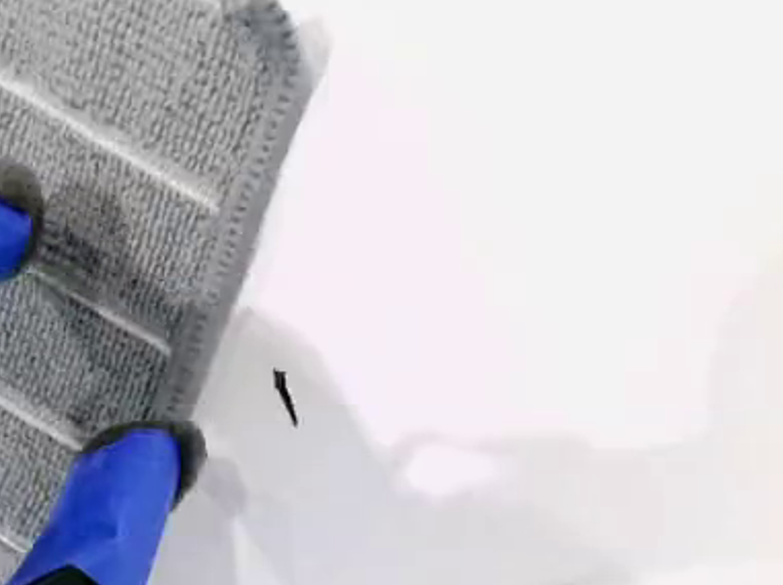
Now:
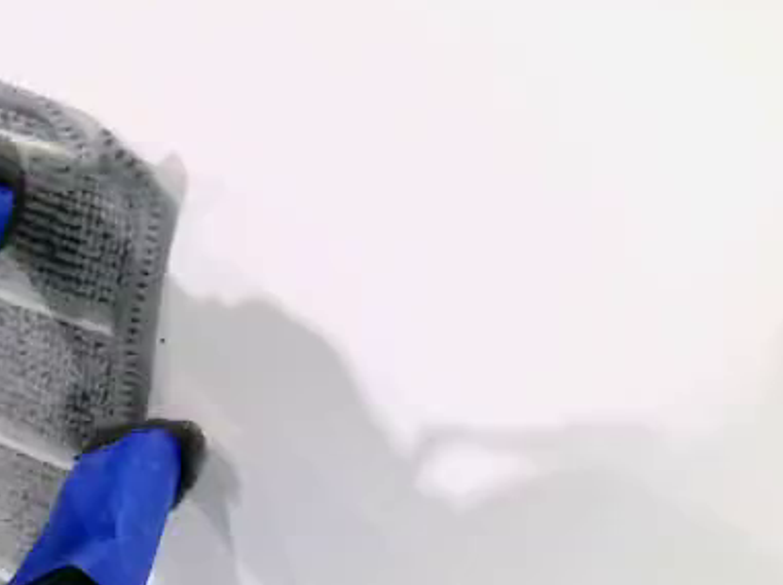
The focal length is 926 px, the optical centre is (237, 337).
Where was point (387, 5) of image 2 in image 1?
out of view
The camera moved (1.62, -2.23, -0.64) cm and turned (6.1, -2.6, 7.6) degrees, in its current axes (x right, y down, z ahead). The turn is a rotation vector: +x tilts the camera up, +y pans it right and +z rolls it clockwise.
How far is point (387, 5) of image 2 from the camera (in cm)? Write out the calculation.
In image 1: out of view, so can't triangulate
Estimated depth ≈ 13.9 cm
